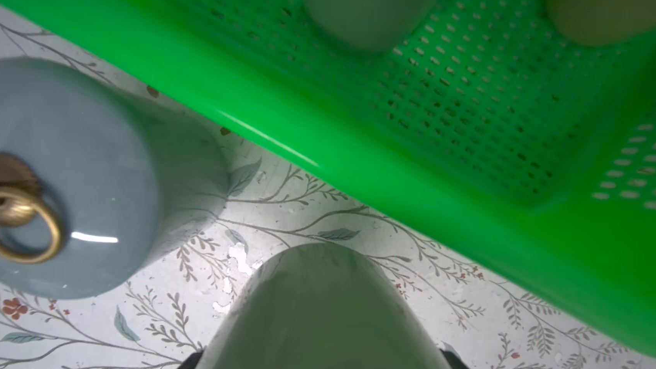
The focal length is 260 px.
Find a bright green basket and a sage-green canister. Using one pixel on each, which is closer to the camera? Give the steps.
Bright green basket: at (516, 139), depth ≈ 17.6 cm
Sage-green canister: at (107, 170), depth ≈ 8.8 cm
Depths: 8.8 < 17.6
Closer: sage-green canister
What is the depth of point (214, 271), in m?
0.189
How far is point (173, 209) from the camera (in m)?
0.104
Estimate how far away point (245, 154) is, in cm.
17.5
